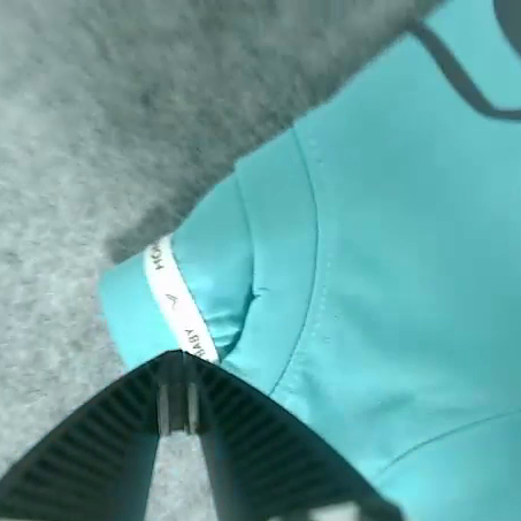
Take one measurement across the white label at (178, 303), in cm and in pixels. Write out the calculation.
True size ≈ 1.1 cm
Opposite edges: (161, 311), (192, 298)
Size in the image = sqrt((192 - 161)^2 + (311 - 298)^2) = 34 px
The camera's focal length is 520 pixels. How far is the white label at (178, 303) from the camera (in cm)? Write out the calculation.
Depth = focal length * true size / size in the image = 520 * 1.1 / 34 = 16.8 cm
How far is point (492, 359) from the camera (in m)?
0.173
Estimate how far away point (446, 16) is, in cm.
14.8
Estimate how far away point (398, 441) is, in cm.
18.1
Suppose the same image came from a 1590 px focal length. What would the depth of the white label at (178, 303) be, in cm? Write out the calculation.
Depth = focal length * true size / size in the image = 1590 * 1.1 / 34 = 51.4 cm
